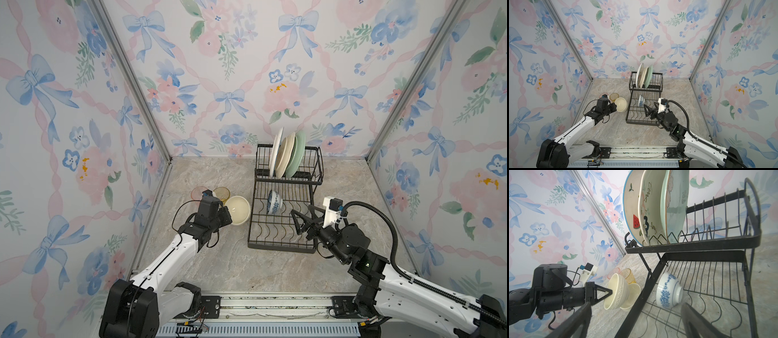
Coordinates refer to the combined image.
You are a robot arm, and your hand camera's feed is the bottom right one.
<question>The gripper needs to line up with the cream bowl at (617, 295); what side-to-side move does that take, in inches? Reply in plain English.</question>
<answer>The arm's lateral step to align the jaws with the cream bowl at (617, 295) is 2.2 in left.</answer>
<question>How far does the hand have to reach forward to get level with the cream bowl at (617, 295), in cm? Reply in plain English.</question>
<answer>The remaining forward travel before the fingers are even with the cream bowl at (617, 295) is 14.4 cm.</answer>
